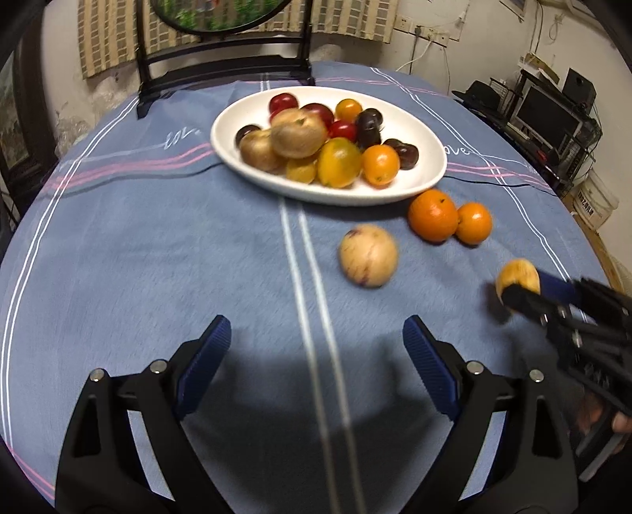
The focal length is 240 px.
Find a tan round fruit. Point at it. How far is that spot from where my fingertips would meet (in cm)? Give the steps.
Where the fingertips would meet: at (315, 314), depth ≈ 13.1 cm
Tan round fruit: at (367, 252), depth ≈ 14.3 cm
Ahead = object depth - fingertip depth = 14.3 - 13.1 = 1.2 cm
Right of the fingertips ≈ 3.1 cm
Down from the fingertips ≈ -3.4 cm
Total distance = √(ahead² + right² + down²) = √(1.2² + 3.1² + (-3.4)²) = 4.8 cm
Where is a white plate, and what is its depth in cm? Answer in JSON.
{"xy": [402, 125], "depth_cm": 28.1}
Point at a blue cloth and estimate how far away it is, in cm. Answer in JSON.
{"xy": [134, 245], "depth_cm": 15.4}
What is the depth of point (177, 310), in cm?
13.2
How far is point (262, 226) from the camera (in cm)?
17.8
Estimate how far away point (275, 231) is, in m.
0.18
